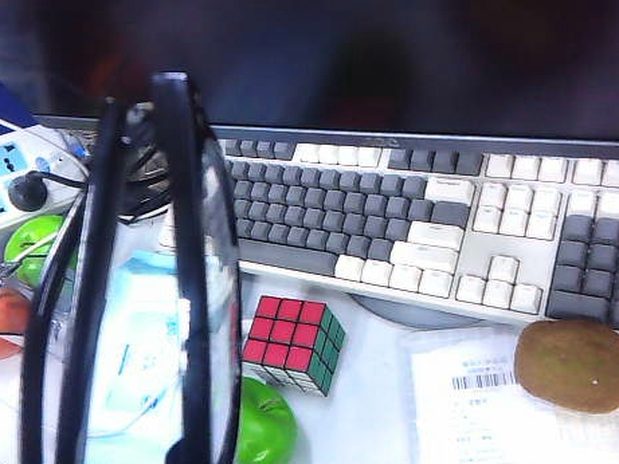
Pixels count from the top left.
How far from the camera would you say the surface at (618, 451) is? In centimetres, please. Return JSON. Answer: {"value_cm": 40.0}
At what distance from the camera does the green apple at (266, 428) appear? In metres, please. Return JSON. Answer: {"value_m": 0.424}
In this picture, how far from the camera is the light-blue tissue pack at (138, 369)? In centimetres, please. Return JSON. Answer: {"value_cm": 51.1}
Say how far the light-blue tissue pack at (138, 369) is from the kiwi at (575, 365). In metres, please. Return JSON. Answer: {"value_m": 0.335}
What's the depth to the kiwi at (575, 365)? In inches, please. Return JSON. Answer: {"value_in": 15.3}
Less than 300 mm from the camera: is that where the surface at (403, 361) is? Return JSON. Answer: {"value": false}
